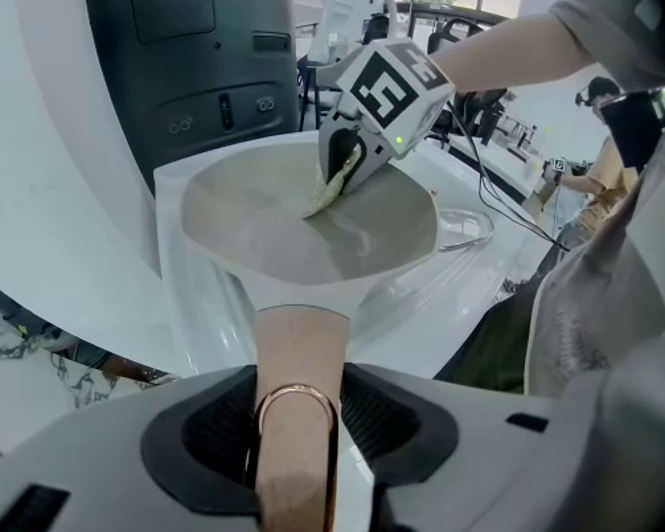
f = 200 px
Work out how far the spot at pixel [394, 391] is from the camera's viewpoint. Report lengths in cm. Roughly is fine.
about 8 cm
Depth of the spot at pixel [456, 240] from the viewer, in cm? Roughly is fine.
about 34 cm
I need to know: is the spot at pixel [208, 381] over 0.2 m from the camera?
no
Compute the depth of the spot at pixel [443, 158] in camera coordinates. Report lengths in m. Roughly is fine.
about 0.49 m
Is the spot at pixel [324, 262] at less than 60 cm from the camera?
yes
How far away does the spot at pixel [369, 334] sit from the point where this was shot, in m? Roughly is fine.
about 0.19 m
